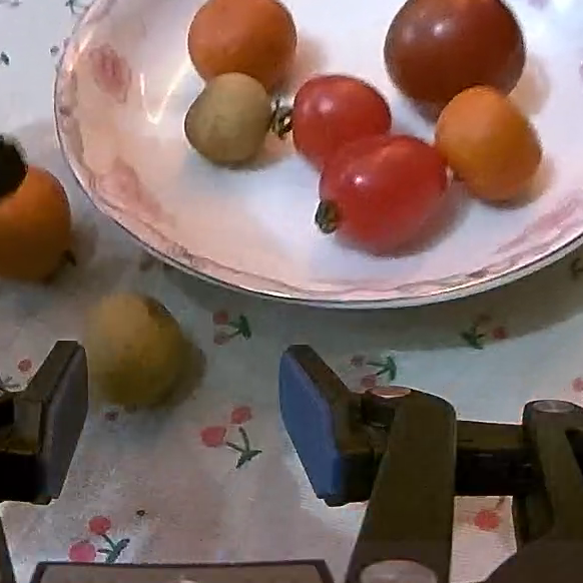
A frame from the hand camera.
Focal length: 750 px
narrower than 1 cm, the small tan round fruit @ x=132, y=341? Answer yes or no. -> No
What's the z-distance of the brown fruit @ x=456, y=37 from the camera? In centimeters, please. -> ~19.9 cm
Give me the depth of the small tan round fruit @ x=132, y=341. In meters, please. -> ~0.177 m
